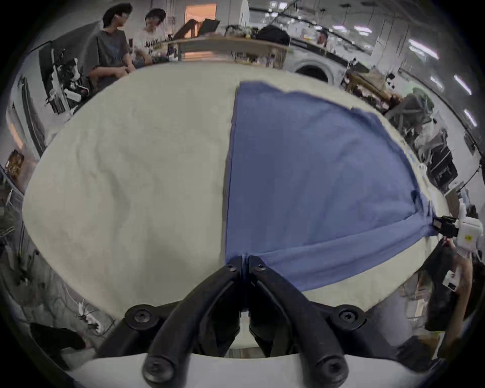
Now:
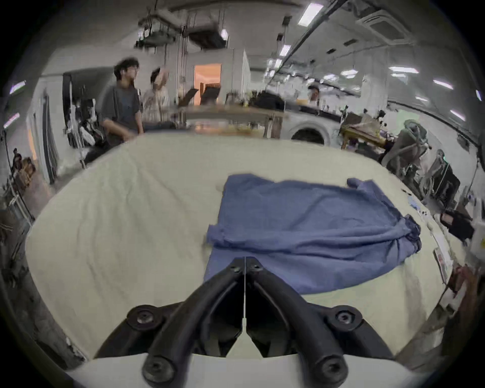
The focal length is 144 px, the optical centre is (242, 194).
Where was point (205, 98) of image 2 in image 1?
[202, 32]
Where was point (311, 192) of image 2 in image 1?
[318, 104]
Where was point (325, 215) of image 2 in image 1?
[332, 122]
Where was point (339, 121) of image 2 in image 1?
[345, 66]
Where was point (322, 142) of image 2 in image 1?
[326, 81]
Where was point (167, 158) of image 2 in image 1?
[168, 77]
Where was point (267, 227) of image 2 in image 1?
[280, 118]
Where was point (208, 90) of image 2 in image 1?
[206, 23]
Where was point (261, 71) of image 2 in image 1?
[262, 12]
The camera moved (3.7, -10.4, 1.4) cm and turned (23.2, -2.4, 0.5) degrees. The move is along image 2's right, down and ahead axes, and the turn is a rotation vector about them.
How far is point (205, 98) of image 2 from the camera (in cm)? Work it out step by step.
Match in image 1: (202, 32)
Lens distortion: too large to triangulate
Estimated depth ≈ 109.6 cm
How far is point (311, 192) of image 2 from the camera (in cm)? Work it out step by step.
Match in image 1: (318, 104)
Lens distortion: too large to triangulate
Estimated depth ≈ 36.0 cm
